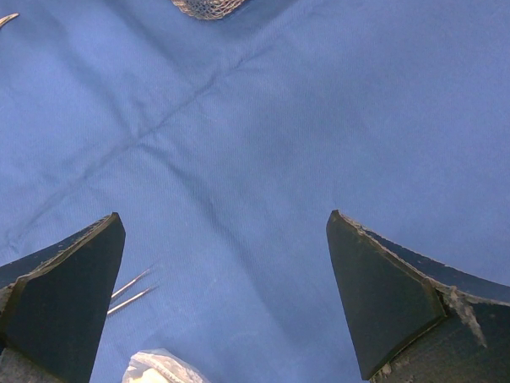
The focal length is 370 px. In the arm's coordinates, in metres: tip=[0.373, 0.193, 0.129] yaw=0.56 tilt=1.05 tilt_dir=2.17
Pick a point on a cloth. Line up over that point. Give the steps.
Cloth: pixel (377, 99)
Going straight down, the gripper lands at: (238, 230)
Error right in the picture ≈ 0.102 m
Error up in the picture ≈ 0.094 m
Picture right, in the arm's axes = (cos(yaw), sin(yaw)) = (cos(0.56), sin(0.56)) = (0.847, 0.531)
Picture up, in the arm's axes = (-sin(yaw), cos(yaw)) = (-0.531, 0.847)
Move = error right · picture right + error up · picture up = 0.102 · (0.847, 0.531) + 0.094 · (-0.531, 0.847) = (0.036, 0.134) m
Target = tip + move = (0.373, 0.193) + (0.036, 0.134) = (0.409, 0.327) m
Length of the move = √(0.036² + 0.134²) = 0.139 m
Lined up to begin with (within 0.02 m)? 0.139 ≥ 0.02, so no
